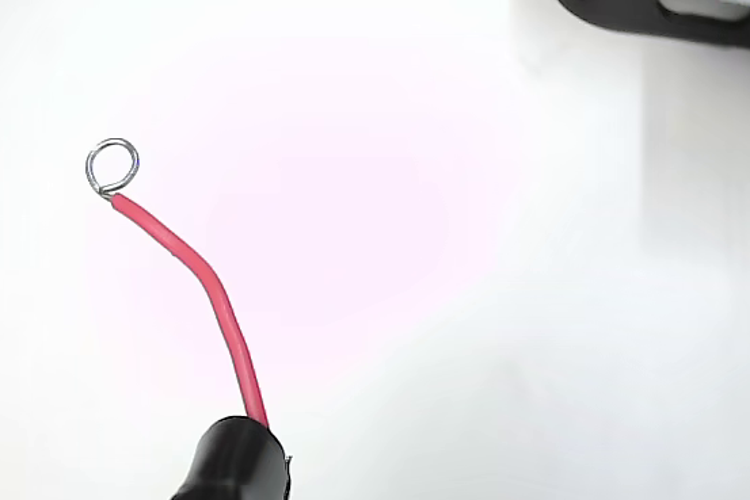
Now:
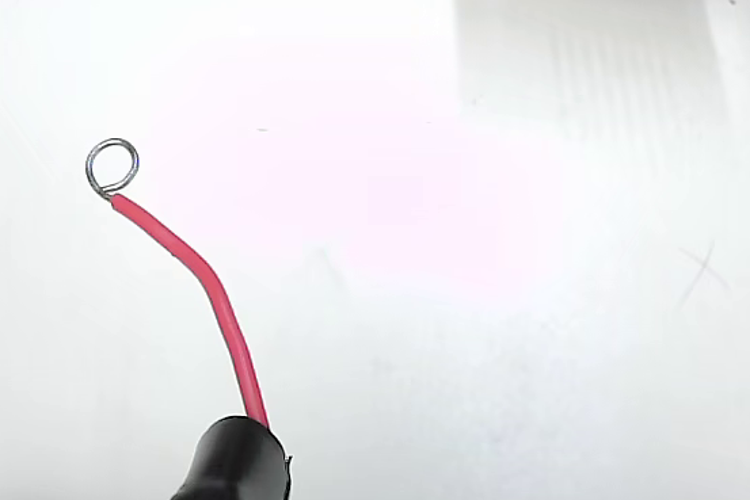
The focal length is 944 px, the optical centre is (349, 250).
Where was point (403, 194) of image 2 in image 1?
[594, 316]
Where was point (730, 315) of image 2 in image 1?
out of view
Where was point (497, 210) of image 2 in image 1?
[674, 332]
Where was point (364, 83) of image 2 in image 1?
[562, 210]
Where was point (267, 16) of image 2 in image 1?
[476, 143]
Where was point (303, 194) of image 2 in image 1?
[505, 314]
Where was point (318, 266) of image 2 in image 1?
[516, 381]
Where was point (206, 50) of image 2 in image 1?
[419, 174]
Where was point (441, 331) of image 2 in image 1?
[619, 441]
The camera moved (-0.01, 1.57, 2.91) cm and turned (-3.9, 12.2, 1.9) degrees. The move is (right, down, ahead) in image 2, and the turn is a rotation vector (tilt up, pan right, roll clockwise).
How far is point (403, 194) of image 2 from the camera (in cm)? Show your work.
Same point in image 1: (594, 316)
Lens distortion: too large to triangulate
Estimated depth ≈ 26.7 cm
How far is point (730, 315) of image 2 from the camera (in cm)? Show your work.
Same point in image 1: out of view, so can't triangulate
Estimated depth ≈ 25.5 cm
